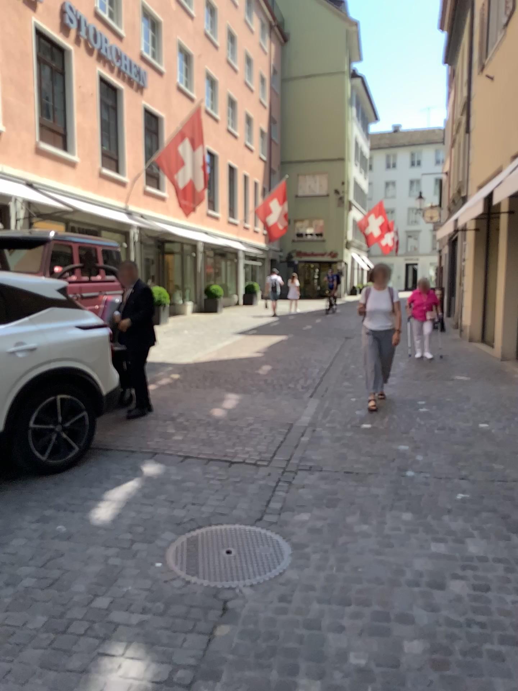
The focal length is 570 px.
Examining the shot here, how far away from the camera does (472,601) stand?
8.80ft

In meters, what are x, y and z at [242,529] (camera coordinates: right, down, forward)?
(-0.11, 1.14, 3.49)

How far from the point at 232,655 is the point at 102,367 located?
305 centimetres

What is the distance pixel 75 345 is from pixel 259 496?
1886 mm

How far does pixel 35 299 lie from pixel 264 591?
9.93 feet

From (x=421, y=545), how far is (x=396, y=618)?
0.77 m

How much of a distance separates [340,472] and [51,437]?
7.52 ft

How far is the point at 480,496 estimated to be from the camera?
156 inches

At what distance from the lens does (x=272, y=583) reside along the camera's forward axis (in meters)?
2.91

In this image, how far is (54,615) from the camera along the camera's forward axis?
8.48 ft

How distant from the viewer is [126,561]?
3076 millimetres

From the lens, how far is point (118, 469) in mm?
4465

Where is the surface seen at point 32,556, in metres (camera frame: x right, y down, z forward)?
(-1.26, 1.17, 3.12)

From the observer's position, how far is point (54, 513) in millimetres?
3674

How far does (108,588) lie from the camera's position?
9.22 feet

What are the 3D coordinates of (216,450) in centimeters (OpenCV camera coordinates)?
(-39, 94, 496)

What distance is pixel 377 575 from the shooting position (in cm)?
295
